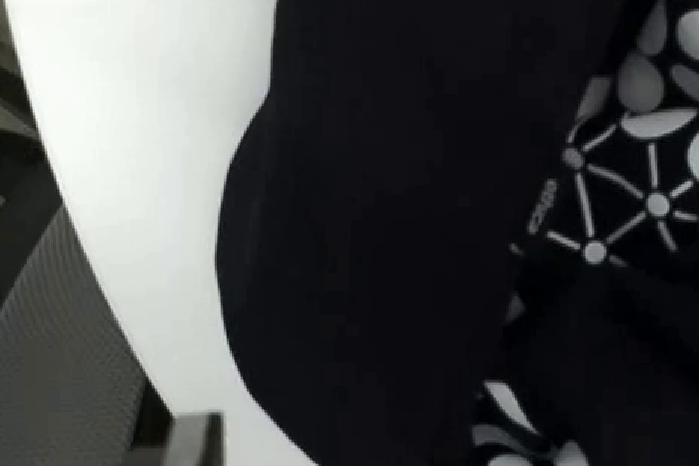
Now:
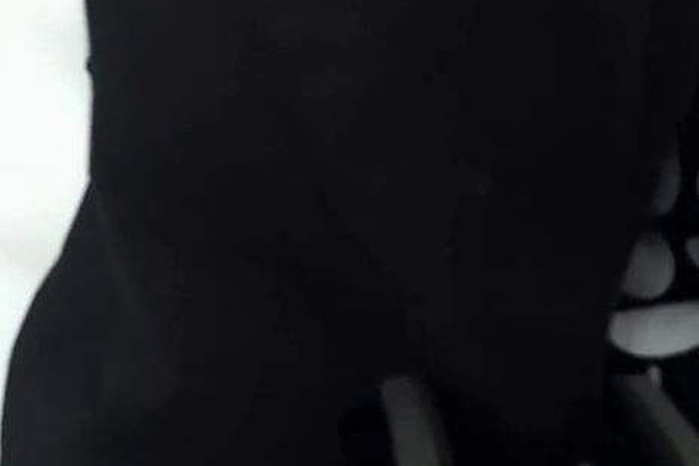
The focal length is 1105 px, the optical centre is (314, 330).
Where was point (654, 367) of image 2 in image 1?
[651, 145]
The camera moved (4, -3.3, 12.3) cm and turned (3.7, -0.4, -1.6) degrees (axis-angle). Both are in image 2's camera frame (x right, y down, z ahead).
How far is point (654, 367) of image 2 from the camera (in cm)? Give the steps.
Same point in image 1: (651, 145)
Lens distortion: small
Corrected for the turn = (651, 145) rotated by (-3.7, 0.4, 1.6) degrees = (661, 227)
Shift in y = 227 − 367 = -140 px
Pixels from centre = 227 − 330 = -103 px
Depth = (focal length × move down − pixels from centre × move ahead) ÷ shift = (1105 × (-3.3) − (-103) × 12.3) ÷ (-140) = (-3646.5 − (-1266.9)) ÷ (-140) = -2379.6 ÷ (-140) = 17.0 cm
